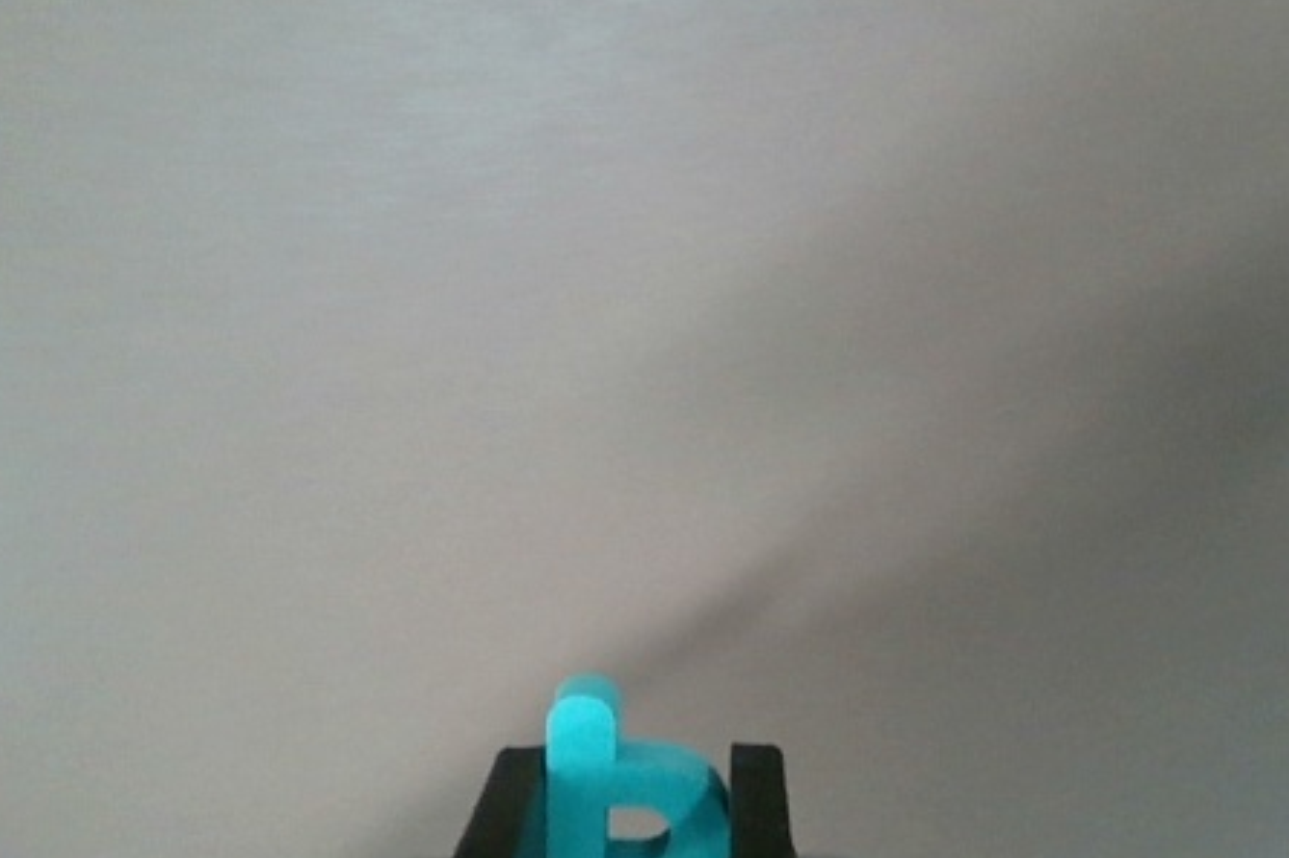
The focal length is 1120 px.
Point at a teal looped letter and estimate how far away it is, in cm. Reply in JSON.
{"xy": [602, 772], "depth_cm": 14.5}
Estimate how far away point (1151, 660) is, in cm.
23.5
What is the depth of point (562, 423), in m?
0.24
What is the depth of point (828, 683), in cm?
24.3
